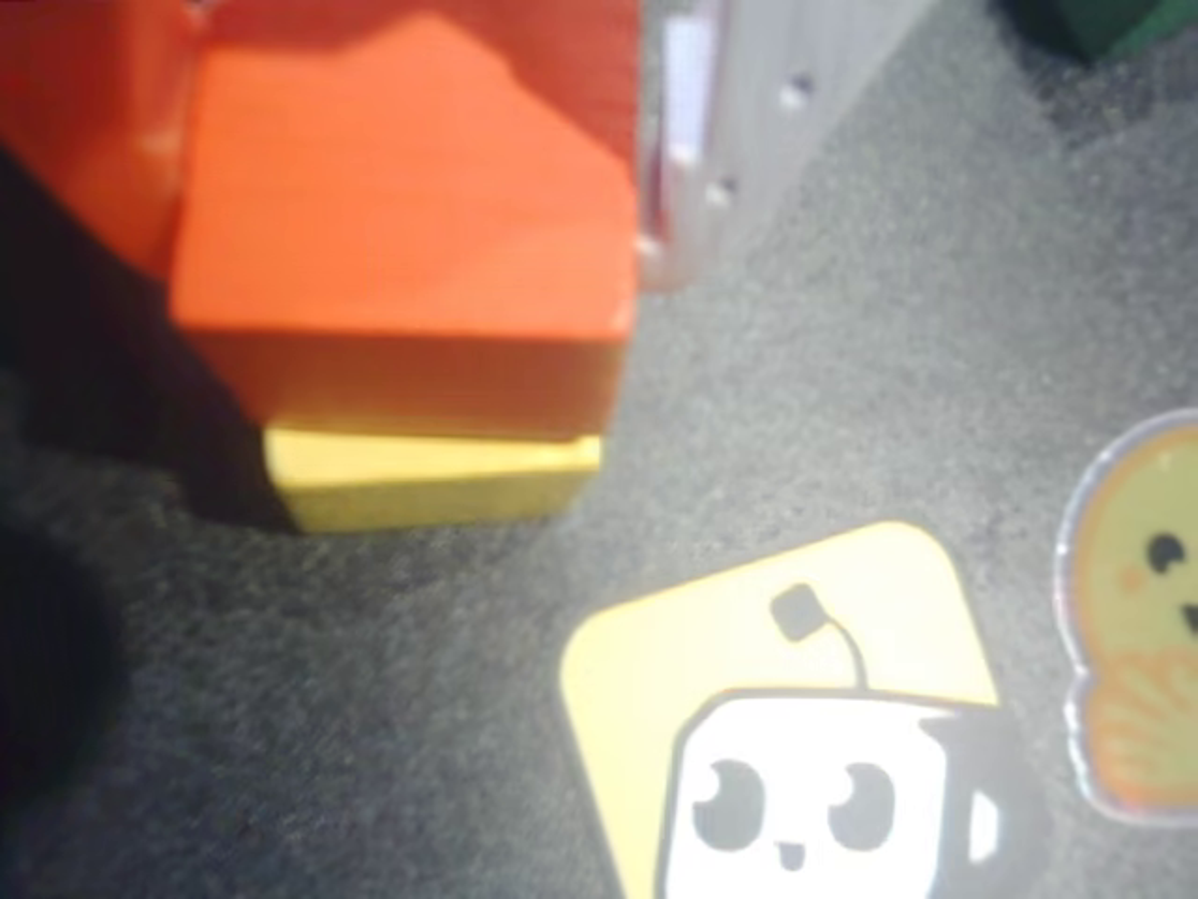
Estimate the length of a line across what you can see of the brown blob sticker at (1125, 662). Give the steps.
Actual size ≈ 3.8 cm
Edge pixels: (1125, 433), (1125, 819)
Size in pixels = 819 - 433 = 386 px
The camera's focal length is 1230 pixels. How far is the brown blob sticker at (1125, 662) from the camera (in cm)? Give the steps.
Distance from the camera = focal length × actual size / size in pixels = 1230 × 3.8 / 386 = 12.1 cm
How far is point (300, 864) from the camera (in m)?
0.101
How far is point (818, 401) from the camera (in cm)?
11.8
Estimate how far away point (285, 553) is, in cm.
10.8
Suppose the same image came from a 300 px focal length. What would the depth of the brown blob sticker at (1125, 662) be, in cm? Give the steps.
Distance from the camera = focal length × actual size / size in pixels = 300 × 3.8 / 386 = 3.0 cm
